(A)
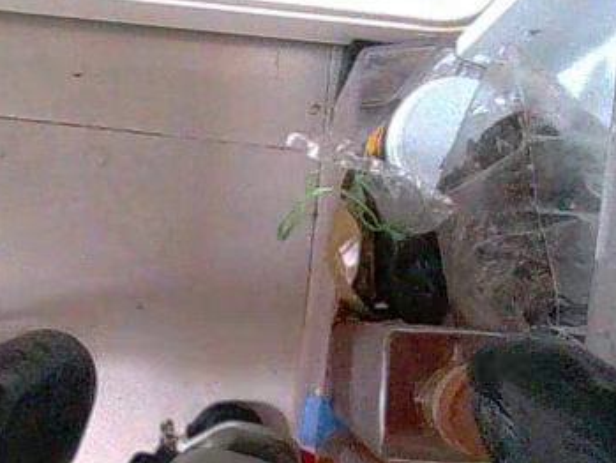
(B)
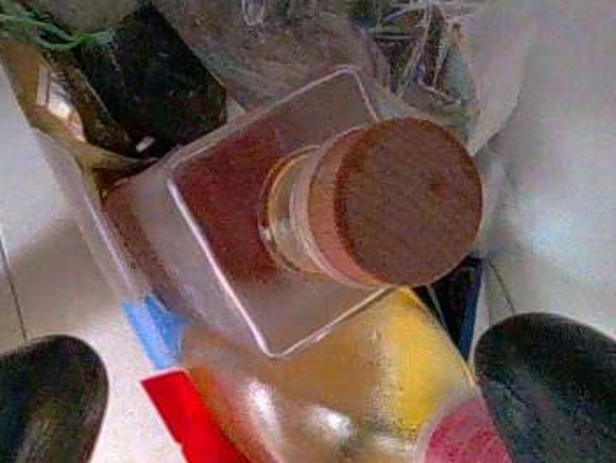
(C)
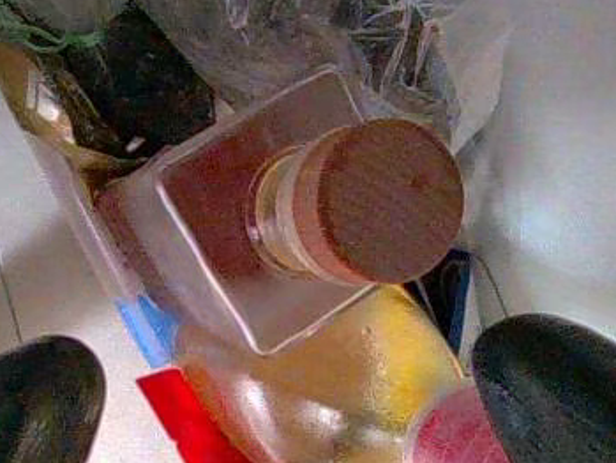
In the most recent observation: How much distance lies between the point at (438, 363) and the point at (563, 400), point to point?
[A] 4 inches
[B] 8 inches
A
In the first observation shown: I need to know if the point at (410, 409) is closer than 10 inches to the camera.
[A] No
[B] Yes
A
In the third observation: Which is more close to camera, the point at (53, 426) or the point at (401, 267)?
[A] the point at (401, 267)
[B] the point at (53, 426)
B
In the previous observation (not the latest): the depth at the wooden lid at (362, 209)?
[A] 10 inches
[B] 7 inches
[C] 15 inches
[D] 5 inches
D
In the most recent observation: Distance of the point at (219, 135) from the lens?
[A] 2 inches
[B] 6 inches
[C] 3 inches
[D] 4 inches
B
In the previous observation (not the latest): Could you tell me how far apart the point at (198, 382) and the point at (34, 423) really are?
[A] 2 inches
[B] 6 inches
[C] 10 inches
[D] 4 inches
B
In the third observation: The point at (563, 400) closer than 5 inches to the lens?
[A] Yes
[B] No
A
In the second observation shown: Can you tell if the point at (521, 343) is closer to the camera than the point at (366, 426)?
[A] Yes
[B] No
A
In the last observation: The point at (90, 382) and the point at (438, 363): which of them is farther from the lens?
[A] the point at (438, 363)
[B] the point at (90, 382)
A
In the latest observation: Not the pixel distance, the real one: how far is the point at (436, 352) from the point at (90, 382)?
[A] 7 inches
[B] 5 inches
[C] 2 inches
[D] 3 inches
B
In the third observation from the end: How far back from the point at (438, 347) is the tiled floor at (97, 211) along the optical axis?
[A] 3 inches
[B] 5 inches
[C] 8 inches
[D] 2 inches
C
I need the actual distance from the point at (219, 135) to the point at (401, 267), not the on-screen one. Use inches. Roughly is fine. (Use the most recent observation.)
2 inches
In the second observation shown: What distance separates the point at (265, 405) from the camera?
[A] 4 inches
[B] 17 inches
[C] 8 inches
C
